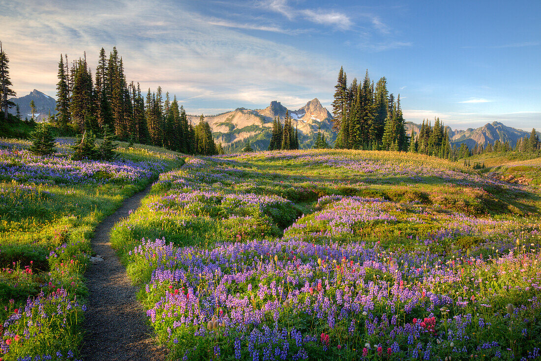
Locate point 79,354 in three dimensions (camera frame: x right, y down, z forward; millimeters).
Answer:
(-3129, 2858, 4078)

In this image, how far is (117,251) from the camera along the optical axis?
816 centimetres

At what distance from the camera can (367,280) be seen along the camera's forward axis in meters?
5.46

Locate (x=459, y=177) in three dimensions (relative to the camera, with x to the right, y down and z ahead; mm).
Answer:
(18637, -292, 24547)

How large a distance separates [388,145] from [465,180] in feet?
158

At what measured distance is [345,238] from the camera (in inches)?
364

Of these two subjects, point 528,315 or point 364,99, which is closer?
point 528,315

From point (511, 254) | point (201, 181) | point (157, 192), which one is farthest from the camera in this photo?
point (201, 181)

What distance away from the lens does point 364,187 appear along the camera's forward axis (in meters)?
19.8

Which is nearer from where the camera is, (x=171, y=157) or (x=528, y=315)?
(x=528, y=315)

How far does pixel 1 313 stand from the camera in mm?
4465

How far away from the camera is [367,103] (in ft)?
224

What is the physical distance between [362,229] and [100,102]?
63854 millimetres

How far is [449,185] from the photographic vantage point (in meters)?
20.9

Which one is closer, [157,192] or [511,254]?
[511,254]

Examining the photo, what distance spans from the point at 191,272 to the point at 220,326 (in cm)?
211

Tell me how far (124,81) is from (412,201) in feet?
229

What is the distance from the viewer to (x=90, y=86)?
54.4 m

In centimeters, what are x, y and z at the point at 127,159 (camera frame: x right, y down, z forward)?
(-1398, -201, 2422)

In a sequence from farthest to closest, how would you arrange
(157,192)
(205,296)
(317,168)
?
(317,168) > (157,192) > (205,296)

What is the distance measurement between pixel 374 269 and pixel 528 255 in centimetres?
393

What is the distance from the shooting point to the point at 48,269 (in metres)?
6.49

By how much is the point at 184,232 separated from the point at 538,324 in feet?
29.6
